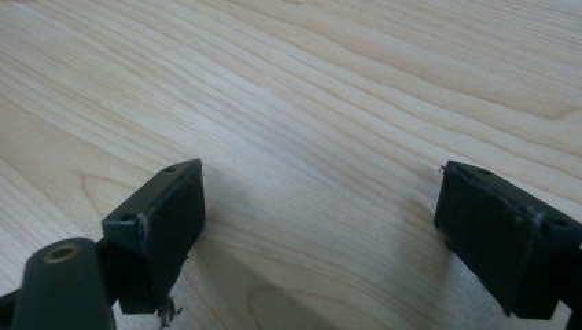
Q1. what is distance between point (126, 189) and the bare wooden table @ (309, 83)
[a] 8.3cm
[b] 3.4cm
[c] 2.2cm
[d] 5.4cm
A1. [a] 8.3cm

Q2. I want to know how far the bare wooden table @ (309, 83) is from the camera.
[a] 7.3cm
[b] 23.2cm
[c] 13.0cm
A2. [c] 13.0cm

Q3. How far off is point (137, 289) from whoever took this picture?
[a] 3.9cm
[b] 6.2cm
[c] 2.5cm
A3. [b] 6.2cm

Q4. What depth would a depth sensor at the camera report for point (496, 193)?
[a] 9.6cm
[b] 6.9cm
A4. [b] 6.9cm

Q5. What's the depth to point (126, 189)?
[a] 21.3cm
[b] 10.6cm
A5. [b] 10.6cm

